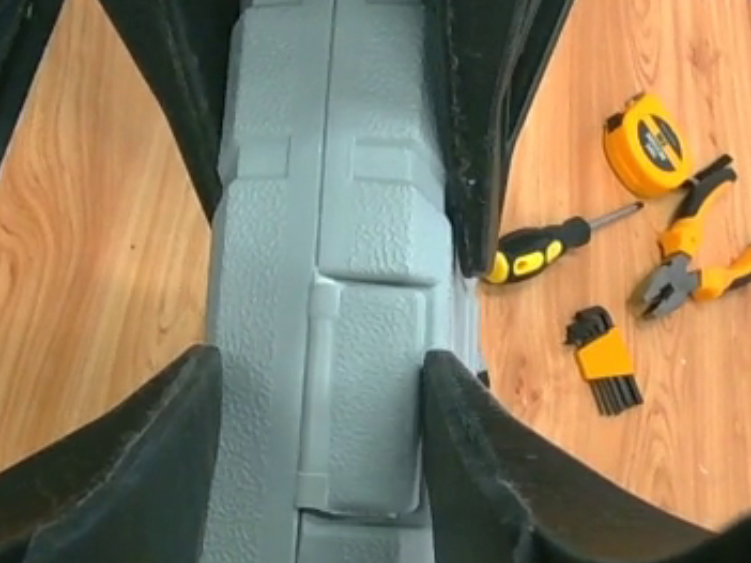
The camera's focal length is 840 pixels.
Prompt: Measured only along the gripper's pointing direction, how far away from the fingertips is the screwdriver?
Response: 7.9 in in the pointing direction.

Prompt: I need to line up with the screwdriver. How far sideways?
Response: Estimate: 3.7 in right.

